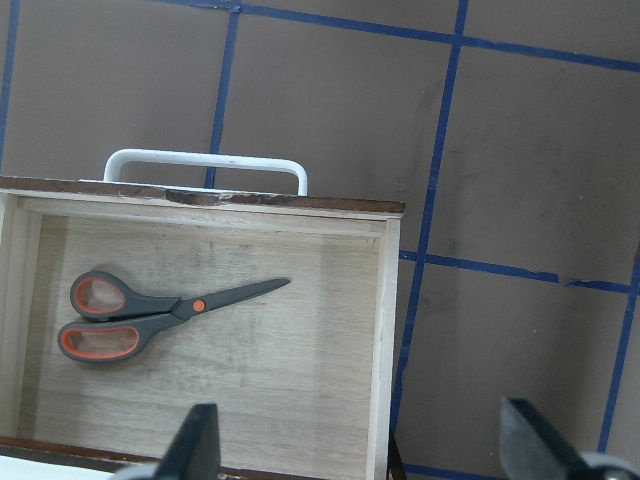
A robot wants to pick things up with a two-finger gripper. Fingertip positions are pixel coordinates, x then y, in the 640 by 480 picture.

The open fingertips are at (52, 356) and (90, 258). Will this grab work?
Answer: No

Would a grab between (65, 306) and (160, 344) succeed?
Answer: Yes

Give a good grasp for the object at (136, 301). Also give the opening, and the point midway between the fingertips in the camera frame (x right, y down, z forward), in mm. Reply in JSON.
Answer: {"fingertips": [[98, 375], [139, 279]], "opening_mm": 90, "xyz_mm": [-180, 79, 403]}

